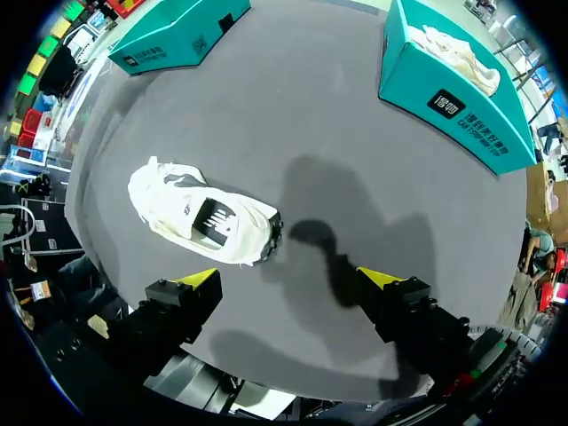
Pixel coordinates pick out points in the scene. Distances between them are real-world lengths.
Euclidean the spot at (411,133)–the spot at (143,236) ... 55.0 centimeters
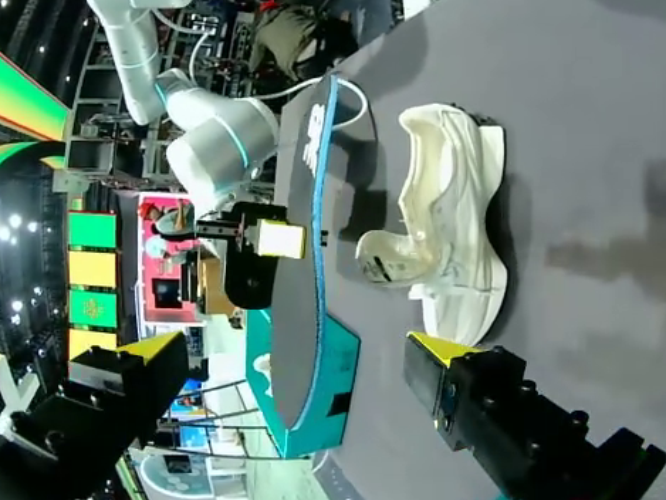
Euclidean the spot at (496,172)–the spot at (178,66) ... 253.9 centimeters
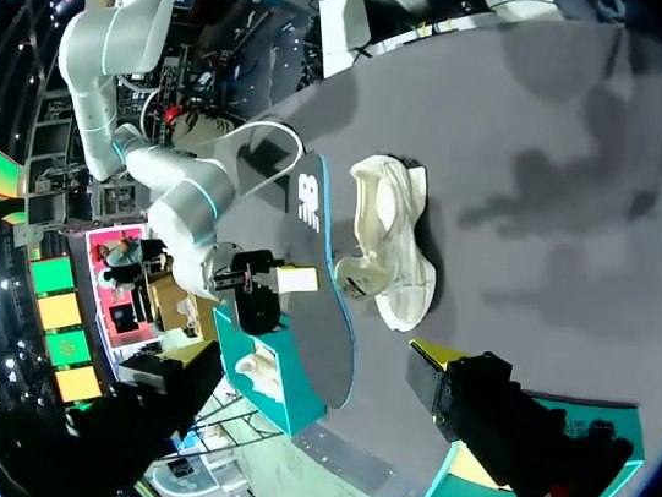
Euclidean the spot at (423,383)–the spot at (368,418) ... 59.2 centimeters
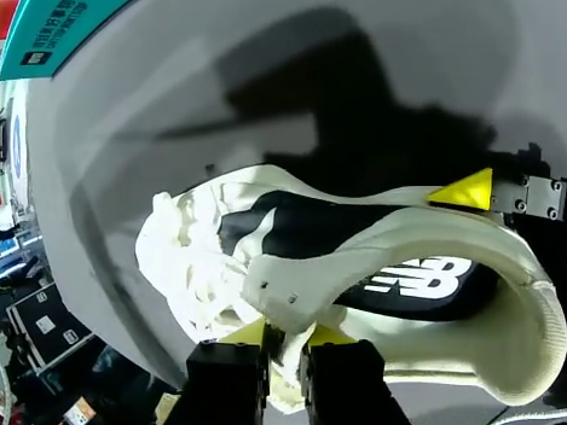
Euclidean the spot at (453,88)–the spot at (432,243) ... 11.5 centimeters
